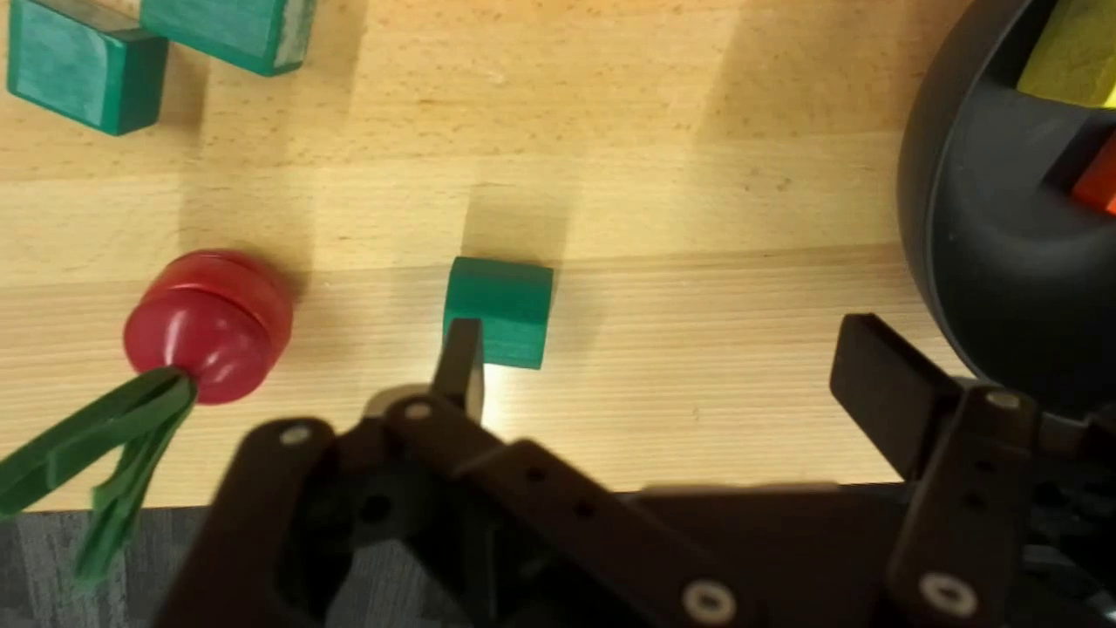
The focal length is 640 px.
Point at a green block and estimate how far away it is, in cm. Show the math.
Pixel: (506, 305)
Opposite edges: (445, 304), (547, 319)
Size in pixels = sqrt((547 - 445)^2 + (319 - 304)^2) = 103 px
True size: about 3.6 cm
Depth = focal length * true size / size in pixels = 640 * 3.6 / 103 = 22.4 cm
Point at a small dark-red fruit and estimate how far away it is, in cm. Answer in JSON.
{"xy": [208, 327], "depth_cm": 21.4}
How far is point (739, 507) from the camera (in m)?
0.091
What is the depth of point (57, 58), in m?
0.198
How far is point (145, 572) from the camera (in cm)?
163.7
